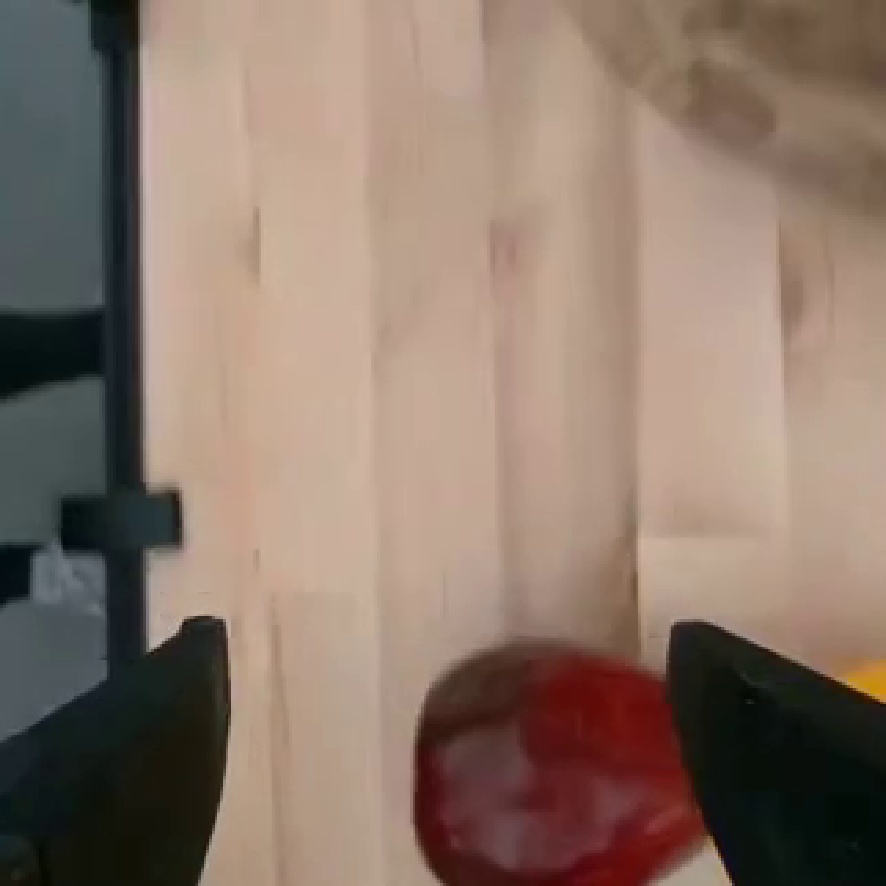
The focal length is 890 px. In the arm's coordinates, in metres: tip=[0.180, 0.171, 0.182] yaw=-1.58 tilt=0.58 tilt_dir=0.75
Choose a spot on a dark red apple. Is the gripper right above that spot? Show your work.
Dark red apple: pixel (559, 824)
Where the gripper would land: (660, 586)
Error right in the image ~ -0.018 m
Error up in the image ~ -0.060 m
Image right, in the arm's axes = (cos(yaw), sin(yaw)) = (cos(-1.58), sin(-1.58)) = (-0.009, -1.000)
Image up, in the arm's axes = (-sin(yaw), cos(yaw)) = (1.000, -0.009)
Move = error right * image right + error up * image up = -0.018 * (-0.009, -1.000) + (-0.060) * (1.000, -0.009) = (-0.060, 0.019) m
Target = tip + move = (0.180, 0.171) + (-0.060, 0.019) = (0.120, 0.190) m
Distance to move = sqrt((-0.060)**2 + 0.019**2) = 0.063 m
Lined up (within 0.02 m)? 0.063 >= 0.02, so no
